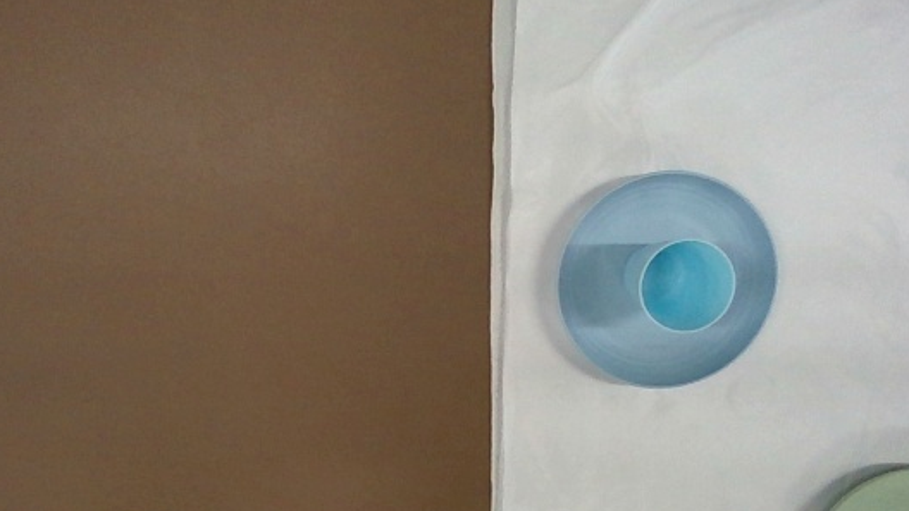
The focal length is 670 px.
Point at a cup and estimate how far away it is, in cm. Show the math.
Position in the image: (686, 281)
Edges: (680, 240), (680, 331)
Apparent span = 331 - 240 = 91 px
Real span ≈ 8.1 cm
Depth = focal length · real span / apparent span = 670 · 8.1 / 91 = 59.6 cm
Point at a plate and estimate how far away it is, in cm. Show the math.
Position in the image: (599, 320)
Edges: (558, 279), (775, 279)
Apparent span = 775 - 558 = 217 px
Real span ≈ 19.5 cm
Depth = focal length · real span / apparent span = 670 · 19.5 / 217 = 60.2 cm
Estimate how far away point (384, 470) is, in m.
0.67
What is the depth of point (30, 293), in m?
0.65
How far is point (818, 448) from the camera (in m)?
0.64
